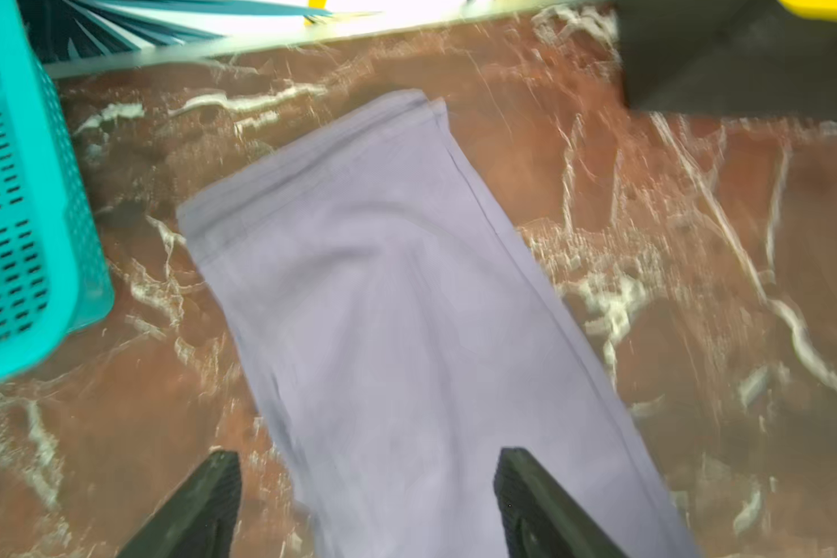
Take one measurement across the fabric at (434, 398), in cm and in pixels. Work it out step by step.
Real span ≈ 23.8 cm
Opposite edges: (290, 473), (576, 326)
Span in pixels = √((576 - 290)² + (473 - 326)²) = 322 px
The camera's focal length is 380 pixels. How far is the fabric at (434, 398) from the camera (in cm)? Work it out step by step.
Depth = focal length × real span / span in pixels = 380 × 23.8 / 322 = 28.1 cm
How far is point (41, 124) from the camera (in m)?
0.22
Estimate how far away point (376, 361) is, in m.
0.28
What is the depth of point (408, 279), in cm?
30.0
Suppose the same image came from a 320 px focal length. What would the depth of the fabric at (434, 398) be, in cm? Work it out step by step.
Depth = focal length × real span / span in pixels = 320 × 23.8 / 322 = 23.7 cm
